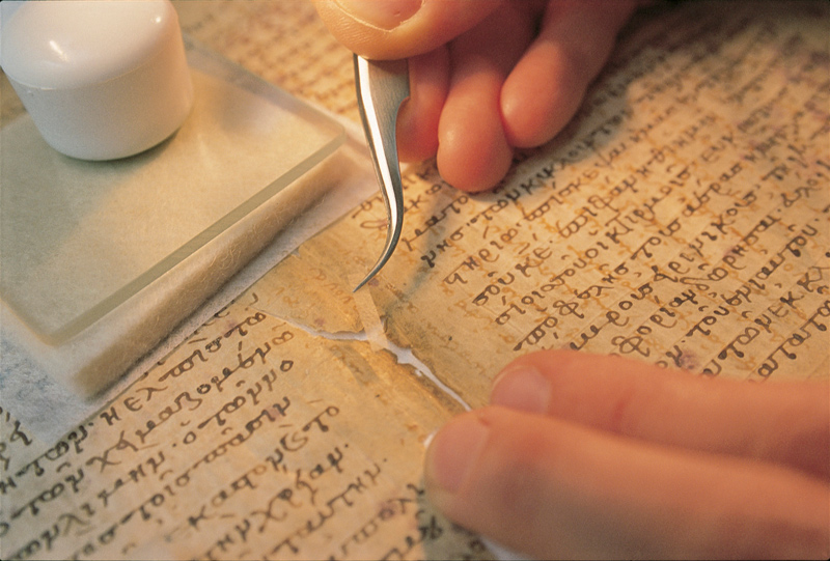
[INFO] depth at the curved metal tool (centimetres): 18.0
